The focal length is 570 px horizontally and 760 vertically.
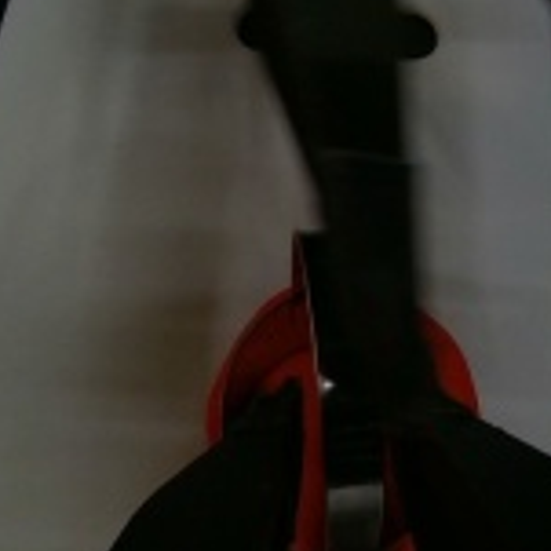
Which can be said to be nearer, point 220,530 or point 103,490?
point 220,530

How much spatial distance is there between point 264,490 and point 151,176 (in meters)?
0.138

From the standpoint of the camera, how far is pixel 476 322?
18.6cm

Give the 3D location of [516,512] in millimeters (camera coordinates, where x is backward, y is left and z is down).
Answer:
(-79, -35, 26)

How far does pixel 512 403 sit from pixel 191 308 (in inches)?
4.19

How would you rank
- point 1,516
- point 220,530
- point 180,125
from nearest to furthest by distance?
point 220,530 < point 1,516 < point 180,125

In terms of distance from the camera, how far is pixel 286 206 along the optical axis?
0.206 m

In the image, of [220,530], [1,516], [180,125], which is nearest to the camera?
[220,530]

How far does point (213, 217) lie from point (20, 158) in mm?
75

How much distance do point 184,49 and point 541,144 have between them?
0.141m

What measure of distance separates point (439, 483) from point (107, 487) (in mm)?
108

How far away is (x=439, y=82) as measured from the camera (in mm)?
226

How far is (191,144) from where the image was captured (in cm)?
21.8

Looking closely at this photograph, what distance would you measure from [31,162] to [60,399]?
0.241 feet

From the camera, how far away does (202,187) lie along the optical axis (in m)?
0.210

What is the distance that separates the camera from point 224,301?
192 mm

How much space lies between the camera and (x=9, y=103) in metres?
0.228

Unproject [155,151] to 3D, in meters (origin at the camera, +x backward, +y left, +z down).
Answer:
(-0.217, 0.044, -0.034)

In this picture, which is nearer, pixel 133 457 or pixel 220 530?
pixel 220 530

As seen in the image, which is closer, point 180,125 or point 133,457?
point 133,457

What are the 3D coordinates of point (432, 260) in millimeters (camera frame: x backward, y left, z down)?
(-195, -54, -4)

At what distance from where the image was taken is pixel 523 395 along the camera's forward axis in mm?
175

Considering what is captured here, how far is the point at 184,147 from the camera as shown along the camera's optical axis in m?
0.217
